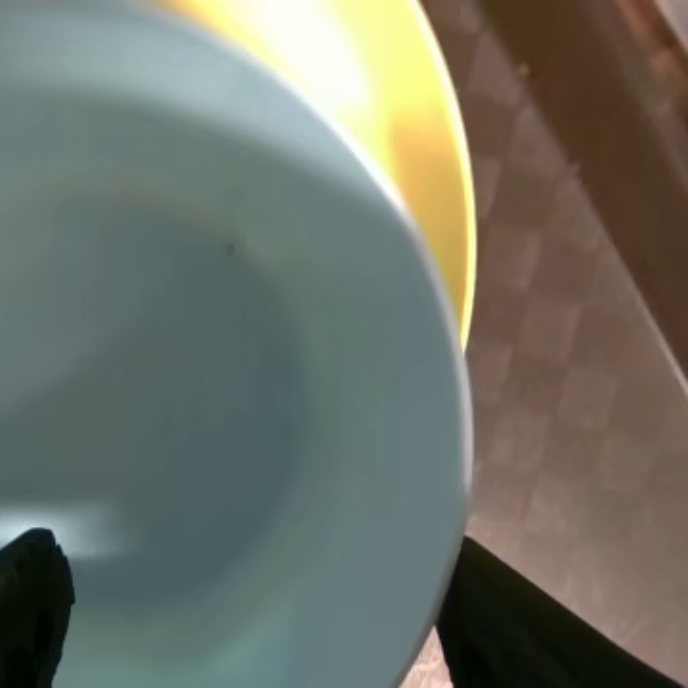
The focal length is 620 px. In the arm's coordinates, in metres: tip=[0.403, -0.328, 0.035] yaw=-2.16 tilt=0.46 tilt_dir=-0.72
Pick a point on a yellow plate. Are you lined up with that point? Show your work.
Yellow plate: at (350, 48)
Where the gripper would land: (240, 525)
Offset right in the picture ≈ 0.019 m
Offset up in the picture ≈ 0.087 m
Picture right, in the arm's axes = (cos(yaw), sin(yaw)) = (cos(-2.16), sin(-2.16)) = (-0.556, -0.831)
Picture up, in the arm's axes = (-sin(yaw), cos(yaw)) = (0.831, -0.556)
Move = offset right · picture right + offset up · picture up = 0.019 · (-0.556, -0.831) + 0.087 · (0.831, -0.556) = (0.062, -0.064) m
Goal = tip + move = (0.403, -0.328) + (0.062, -0.064) = (0.465, -0.392) m
Length of the move = √(0.062² + (-0.064)²) = 0.089 m
Lined up (within 0.02 m)? 0.089 ≥ 0.02, so no
